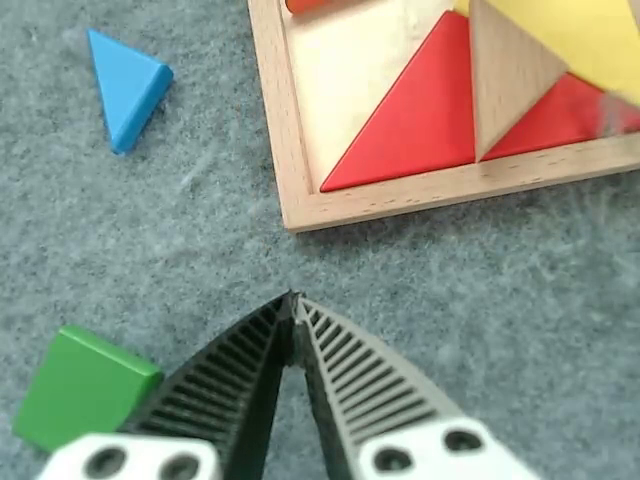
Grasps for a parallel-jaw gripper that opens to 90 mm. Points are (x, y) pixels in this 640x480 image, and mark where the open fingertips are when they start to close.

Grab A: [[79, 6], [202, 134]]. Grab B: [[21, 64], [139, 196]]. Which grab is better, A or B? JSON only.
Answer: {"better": "A", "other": "slips"}

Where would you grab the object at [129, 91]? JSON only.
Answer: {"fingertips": [[80, 109], [205, 62]]}

